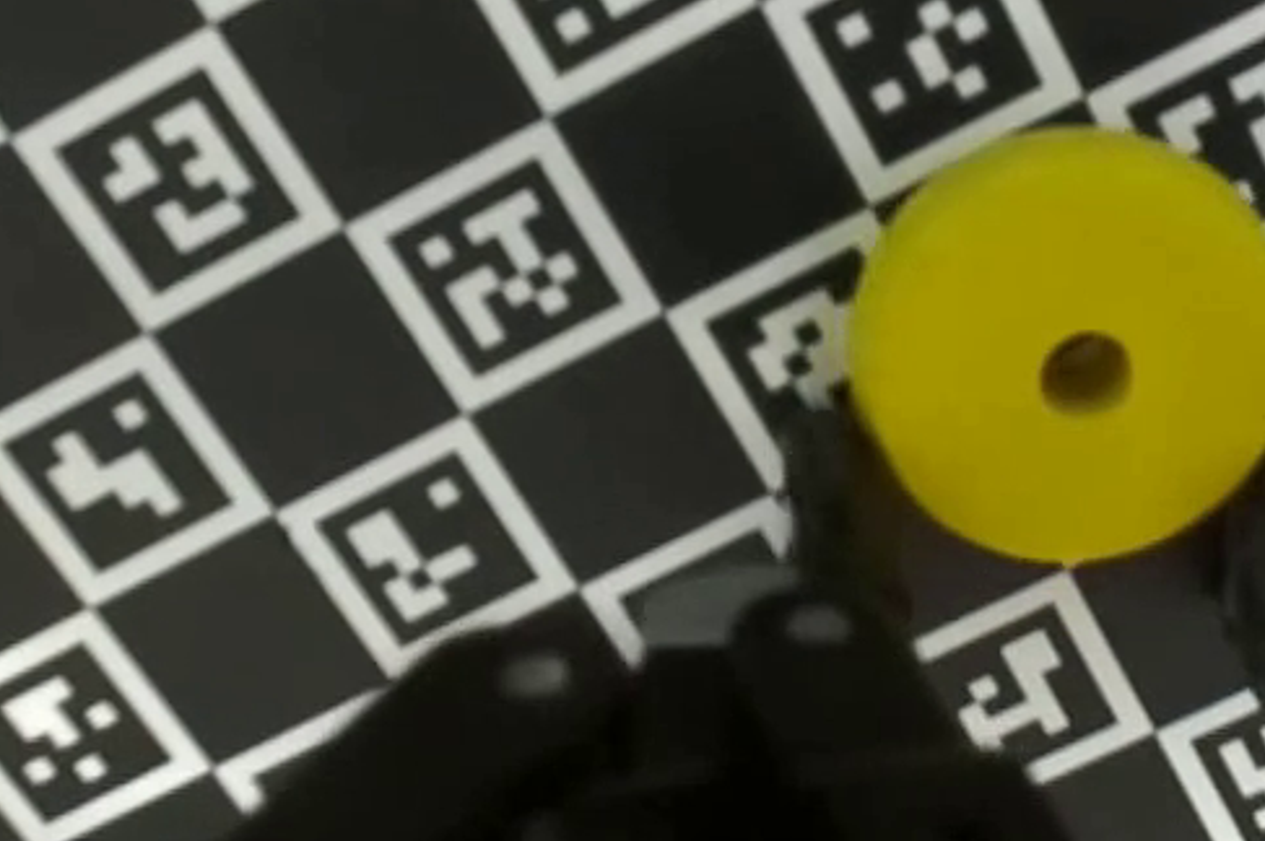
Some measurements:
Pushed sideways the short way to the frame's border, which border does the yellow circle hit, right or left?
Right
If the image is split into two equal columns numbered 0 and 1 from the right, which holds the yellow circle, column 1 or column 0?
Column 0
